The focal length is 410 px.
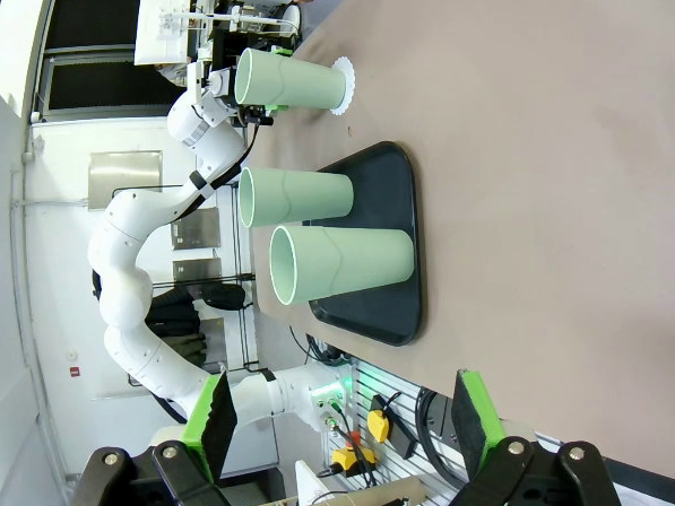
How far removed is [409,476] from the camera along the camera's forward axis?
0.76 metres

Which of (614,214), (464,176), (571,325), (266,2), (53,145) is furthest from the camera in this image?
(53,145)

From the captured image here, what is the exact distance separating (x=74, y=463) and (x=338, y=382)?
171.71 inches

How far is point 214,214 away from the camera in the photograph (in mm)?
4141

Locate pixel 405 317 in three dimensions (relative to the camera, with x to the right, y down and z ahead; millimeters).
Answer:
(87, 83, 511)

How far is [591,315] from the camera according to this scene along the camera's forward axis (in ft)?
0.92

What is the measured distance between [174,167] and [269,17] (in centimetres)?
181.5

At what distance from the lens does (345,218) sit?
635 millimetres

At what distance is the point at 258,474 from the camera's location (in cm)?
470.7

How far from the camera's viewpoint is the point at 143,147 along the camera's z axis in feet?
12.43

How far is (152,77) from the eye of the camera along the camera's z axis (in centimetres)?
389.4

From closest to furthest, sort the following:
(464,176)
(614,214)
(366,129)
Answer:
1. (614,214)
2. (464,176)
3. (366,129)

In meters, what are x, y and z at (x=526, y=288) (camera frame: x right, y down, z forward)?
(0.172, 0.031, 0.344)

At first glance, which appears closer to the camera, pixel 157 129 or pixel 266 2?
pixel 266 2

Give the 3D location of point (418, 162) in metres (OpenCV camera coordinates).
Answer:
(0.096, -0.108, 0.470)

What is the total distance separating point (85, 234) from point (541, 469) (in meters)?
4.33

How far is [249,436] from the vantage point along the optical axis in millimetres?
4327

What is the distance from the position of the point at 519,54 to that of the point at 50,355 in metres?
4.58

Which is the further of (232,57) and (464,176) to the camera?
(232,57)

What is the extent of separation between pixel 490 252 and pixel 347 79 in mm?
373

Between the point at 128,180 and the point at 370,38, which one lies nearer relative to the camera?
the point at 370,38

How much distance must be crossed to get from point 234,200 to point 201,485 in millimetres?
4333

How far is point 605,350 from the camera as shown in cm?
26.9
